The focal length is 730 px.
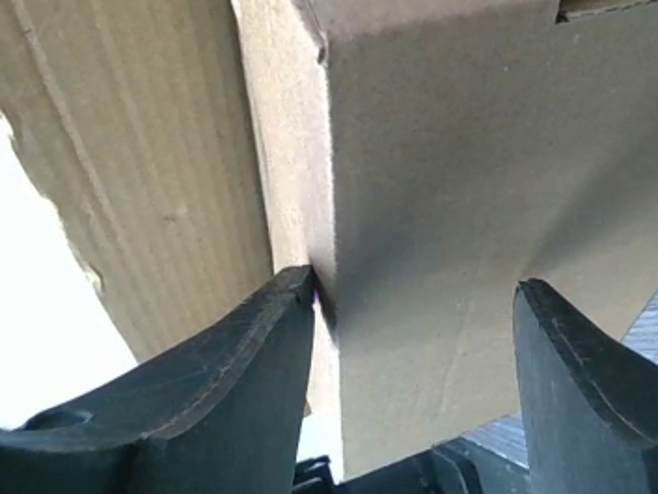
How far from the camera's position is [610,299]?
0.572 feet

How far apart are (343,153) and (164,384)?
0.04 m

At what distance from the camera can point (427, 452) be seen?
497mm

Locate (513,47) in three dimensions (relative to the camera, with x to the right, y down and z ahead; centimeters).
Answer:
(2.1, -2.3, 8.2)

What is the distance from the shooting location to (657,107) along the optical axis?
103 mm

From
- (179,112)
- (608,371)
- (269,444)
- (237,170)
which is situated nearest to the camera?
(608,371)

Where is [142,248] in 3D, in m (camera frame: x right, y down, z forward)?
(-0.042, 0.000, 0.176)

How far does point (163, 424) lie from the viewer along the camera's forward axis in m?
0.08

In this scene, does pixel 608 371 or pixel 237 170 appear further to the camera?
pixel 237 170

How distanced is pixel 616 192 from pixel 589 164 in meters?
0.02

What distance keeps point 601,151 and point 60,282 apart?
74.3cm

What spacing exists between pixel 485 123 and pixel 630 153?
0.03m

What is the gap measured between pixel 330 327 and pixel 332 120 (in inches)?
2.35

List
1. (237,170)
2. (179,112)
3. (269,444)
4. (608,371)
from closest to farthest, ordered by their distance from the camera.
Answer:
(608,371) → (269,444) → (179,112) → (237,170)

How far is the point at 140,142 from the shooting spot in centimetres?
14.5

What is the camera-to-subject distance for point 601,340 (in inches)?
4.11

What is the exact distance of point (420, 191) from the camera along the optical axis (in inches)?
4.00

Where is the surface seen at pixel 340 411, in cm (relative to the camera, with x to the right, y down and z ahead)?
(0.3, 3.6, 16.2)

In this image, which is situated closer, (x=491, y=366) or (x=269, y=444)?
(x=269, y=444)

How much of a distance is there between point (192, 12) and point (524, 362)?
85 mm

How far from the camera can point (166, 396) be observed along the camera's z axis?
3.55 inches

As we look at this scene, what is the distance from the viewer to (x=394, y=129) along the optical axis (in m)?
0.09

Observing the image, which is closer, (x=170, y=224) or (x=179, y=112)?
(x=179, y=112)
